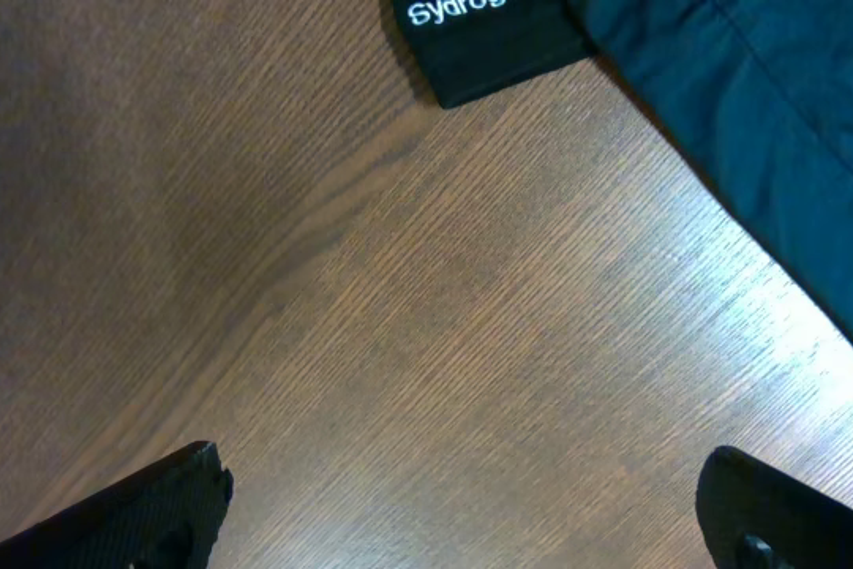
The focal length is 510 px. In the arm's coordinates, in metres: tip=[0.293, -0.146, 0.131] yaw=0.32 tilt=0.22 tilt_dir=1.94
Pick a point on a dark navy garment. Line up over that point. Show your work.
Dark navy garment: at (804, 92)
Spot straight below the gripper: (466, 294)
Gap right in the image: about 0.142 m
Gap up in the image: about 0.088 m
Image right, in the arm's axes = (cos(yaw), sin(yaw)) = (cos(0.32), sin(0.32)) = (0.949, 0.315)
Image up, in the arm's axes = (-sin(yaw), cos(yaw)) = (-0.315, 0.949)
Move = gap right * image right + gap up * image up = 0.142 * (0.949, 0.315) + 0.088 * (-0.315, 0.949) = (0.107, 0.128) m
Goal = tip + move = (0.293, -0.146) + (0.107, 0.128) = (0.400, -0.018) m
Length of the move = sqrt(0.107^2 + 0.128^2) = 0.167 m
Lined up before the move (within 0.02 m)? 0.167 >= 0.02, so no
